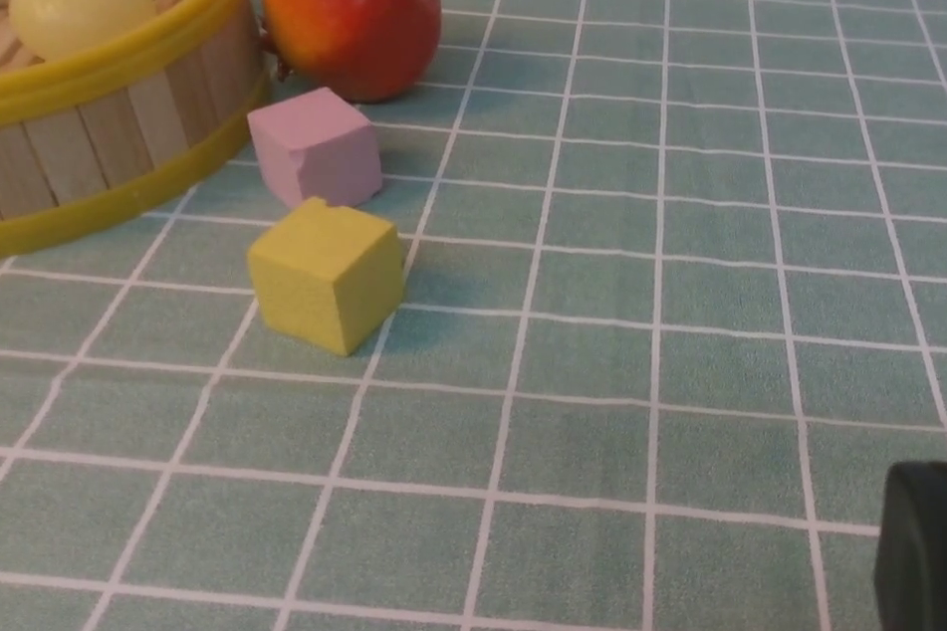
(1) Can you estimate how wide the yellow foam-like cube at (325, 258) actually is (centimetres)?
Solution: Best guess: 5.4 cm.
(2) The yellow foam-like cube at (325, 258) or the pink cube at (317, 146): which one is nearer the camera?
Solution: Should be the yellow foam-like cube.
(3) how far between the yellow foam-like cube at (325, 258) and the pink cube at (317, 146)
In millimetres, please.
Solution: About 69 mm.
